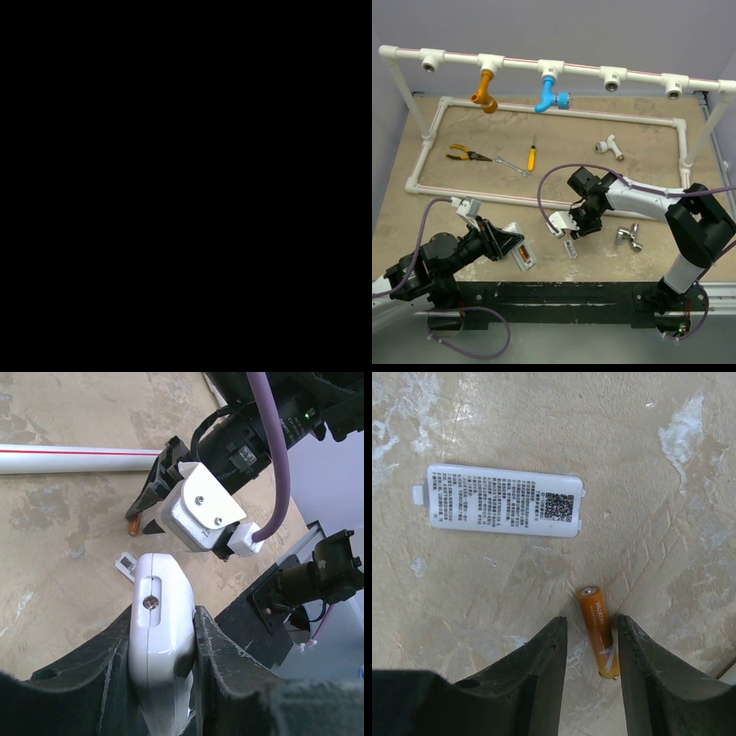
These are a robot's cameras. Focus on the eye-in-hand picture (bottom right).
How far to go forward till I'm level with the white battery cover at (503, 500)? 21 mm
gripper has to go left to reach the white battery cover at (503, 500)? yes
